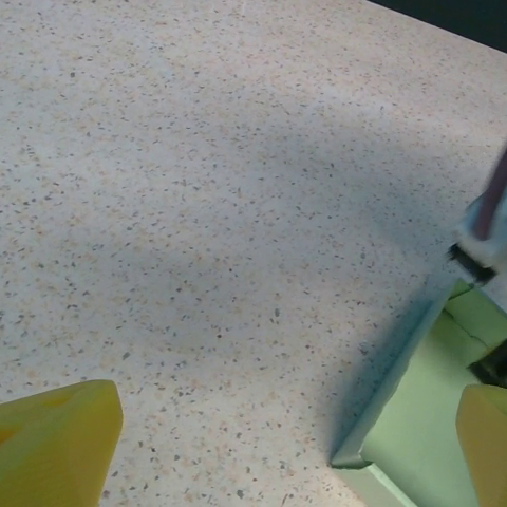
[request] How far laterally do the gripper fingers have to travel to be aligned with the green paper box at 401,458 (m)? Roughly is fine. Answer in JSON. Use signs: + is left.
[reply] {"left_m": -0.07}
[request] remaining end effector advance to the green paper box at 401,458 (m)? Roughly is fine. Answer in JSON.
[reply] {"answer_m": 0.10}
